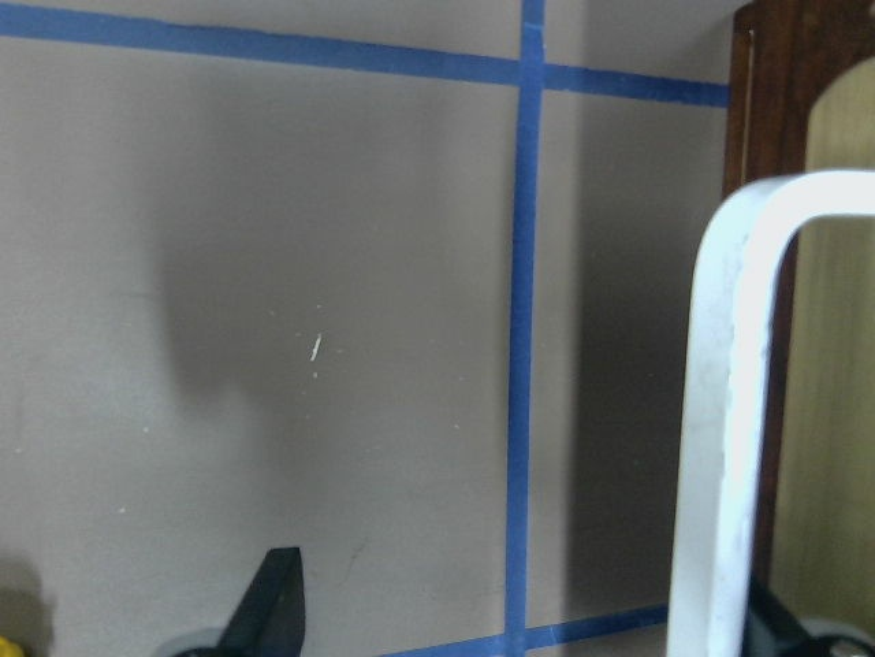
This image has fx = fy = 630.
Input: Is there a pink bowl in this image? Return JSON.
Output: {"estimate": false}
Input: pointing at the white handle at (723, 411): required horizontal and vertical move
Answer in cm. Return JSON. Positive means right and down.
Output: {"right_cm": 4.9, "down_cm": -4.2}
